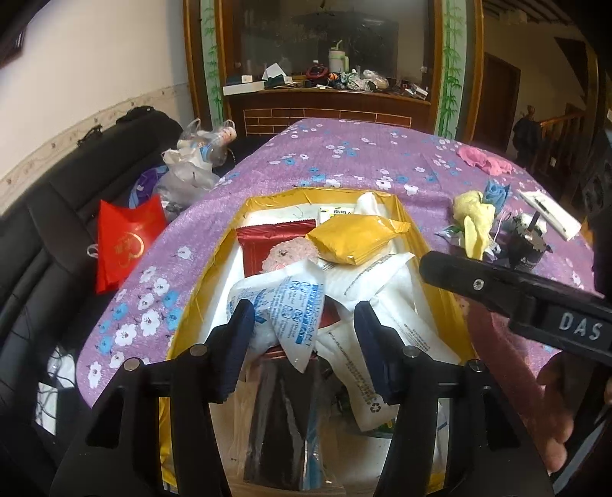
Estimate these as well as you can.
> How far apart are the yellow pouch seen at (x=355, y=237) and pixel (x=370, y=350) in real space, point to point? No need to be exact. Spell it out.
Ten centimetres
> i need the depth for the red bag seen at (x=126, y=240)
No need to be exact. Spell it out.
Fifty-five centimetres
> Between the yellow cloth seen at (x=474, y=221) and the blue cloth seen at (x=497, y=193), how far is it? No need to be exact. Spell it out.
Eight centimetres
> Camera distance of the gold box seen at (x=229, y=237)? No need to be exact. Spell it out.
Twenty-three centimetres
> For this image, determine the depth of pixel (x=371, y=124). No need to be exact. Spell it out.
Sixty-six centimetres
> What's the camera's distance to the yellow cloth seen at (x=474, y=221)? No need to be exact. Spell it out.
Twenty-three centimetres
> Which is closer: the yellow pouch seen at (x=355, y=237), the pink cloth seen at (x=484, y=161)?
The yellow pouch
